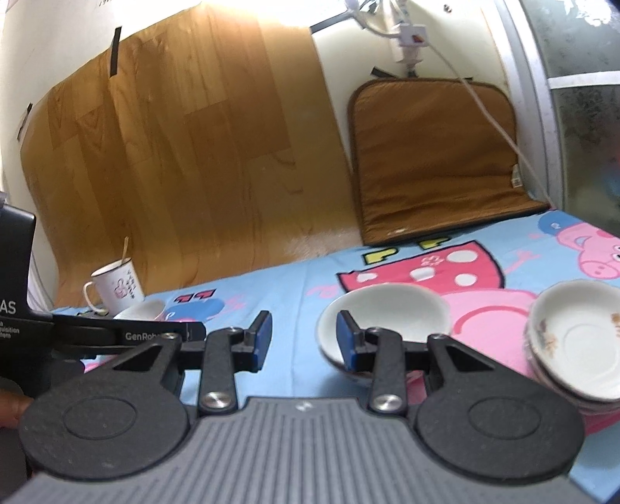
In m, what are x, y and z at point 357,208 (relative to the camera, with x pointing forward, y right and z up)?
(0.531, 0.105, 0.074)

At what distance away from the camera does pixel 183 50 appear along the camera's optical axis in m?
0.43

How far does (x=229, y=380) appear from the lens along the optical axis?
65mm

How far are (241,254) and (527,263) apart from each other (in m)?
0.47

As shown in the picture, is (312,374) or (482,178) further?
(482,178)

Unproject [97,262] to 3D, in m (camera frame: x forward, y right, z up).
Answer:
(0.569, -0.491, -0.033)

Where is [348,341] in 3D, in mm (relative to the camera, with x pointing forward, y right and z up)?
(102, 18, -34)

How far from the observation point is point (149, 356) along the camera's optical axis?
77mm

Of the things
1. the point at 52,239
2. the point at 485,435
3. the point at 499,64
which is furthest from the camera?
the point at 52,239

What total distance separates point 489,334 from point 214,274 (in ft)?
1.52

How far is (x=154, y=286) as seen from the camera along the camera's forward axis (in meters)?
0.53

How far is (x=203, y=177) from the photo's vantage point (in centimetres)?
51.6

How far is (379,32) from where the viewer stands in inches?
14.20

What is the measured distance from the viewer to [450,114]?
0.45m

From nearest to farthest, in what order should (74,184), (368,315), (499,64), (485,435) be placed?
(485,435) → (368,315) → (499,64) → (74,184)

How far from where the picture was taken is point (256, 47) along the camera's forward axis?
16.91 inches

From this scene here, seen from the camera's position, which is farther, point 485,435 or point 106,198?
point 106,198

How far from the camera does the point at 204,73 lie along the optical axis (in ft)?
1.46

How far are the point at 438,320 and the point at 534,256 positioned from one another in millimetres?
227

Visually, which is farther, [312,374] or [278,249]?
[278,249]

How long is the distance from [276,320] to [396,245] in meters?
0.23

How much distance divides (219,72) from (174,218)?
0.976 feet

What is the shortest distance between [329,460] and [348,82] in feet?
1.79
